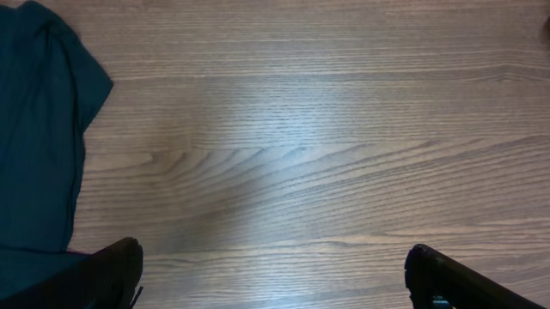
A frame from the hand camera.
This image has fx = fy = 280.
Sideways distance, fingertips to the dark cloth located at (56, 84)?

Left: 233 mm

Along the tool's pointing axis, how far past the tip is the dark cloth located at (56, 84)?

225 mm

